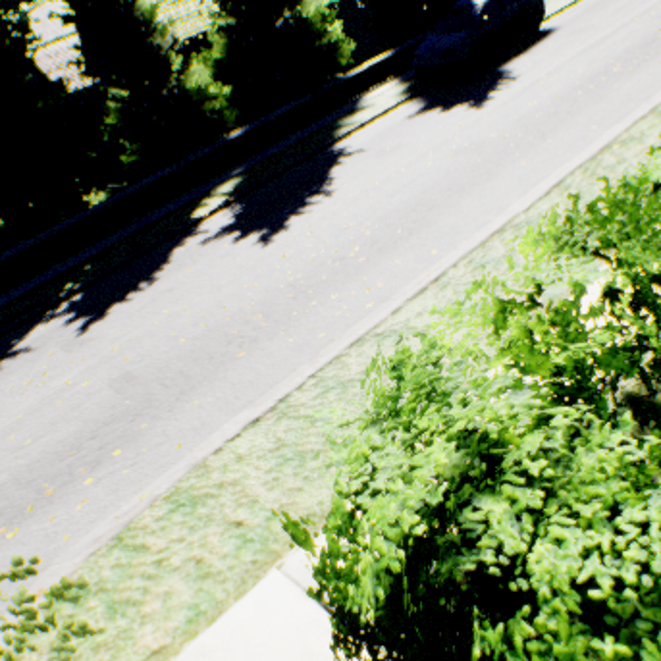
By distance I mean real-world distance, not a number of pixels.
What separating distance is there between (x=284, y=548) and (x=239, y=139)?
16.4 metres

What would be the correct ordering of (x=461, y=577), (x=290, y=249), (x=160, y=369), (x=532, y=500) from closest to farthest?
(x=532, y=500) → (x=461, y=577) → (x=160, y=369) → (x=290, y=249)

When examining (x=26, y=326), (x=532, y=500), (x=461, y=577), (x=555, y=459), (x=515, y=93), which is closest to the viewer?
(x=532, y=500)

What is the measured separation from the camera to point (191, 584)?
4.99 m

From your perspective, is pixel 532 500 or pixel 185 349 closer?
pixel 532 500

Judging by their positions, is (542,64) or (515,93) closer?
(515,93)

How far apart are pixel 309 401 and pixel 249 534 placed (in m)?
1.76

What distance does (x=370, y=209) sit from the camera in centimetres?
1150

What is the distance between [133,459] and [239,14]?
16.8m

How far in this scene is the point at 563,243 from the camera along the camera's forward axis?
13.6ft

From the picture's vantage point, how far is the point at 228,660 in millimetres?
4217

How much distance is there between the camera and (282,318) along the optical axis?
29.3 ft

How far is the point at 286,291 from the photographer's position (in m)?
9.73

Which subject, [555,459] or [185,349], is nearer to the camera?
[555,459]

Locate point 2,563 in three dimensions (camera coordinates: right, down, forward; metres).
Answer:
(-3.29, 2.40, 6.48)

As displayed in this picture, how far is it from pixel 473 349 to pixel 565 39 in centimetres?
1675

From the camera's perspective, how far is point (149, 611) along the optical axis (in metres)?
4.93

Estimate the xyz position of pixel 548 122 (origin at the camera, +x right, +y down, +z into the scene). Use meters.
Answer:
(4.25, -3.97, 11.87)

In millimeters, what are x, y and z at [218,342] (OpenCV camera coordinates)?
(-1559, 207, 9112)

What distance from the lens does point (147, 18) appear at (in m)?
19.1

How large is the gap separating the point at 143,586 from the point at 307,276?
225 inches

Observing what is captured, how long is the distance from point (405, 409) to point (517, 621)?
1.85 m

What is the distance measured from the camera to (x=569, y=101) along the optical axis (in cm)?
1250
